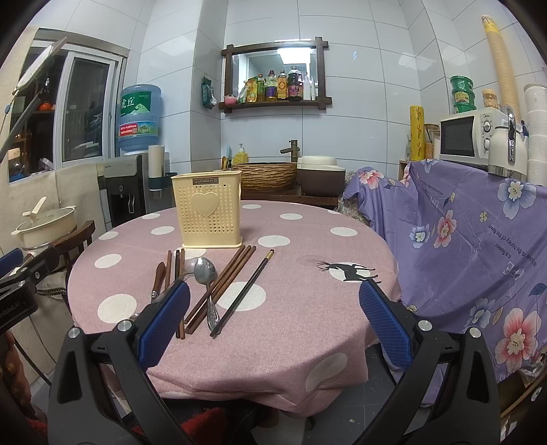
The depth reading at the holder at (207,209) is 40.6 cm.
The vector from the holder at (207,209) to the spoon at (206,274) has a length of 14.8 cm.
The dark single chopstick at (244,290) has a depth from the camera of 28.7 cm.
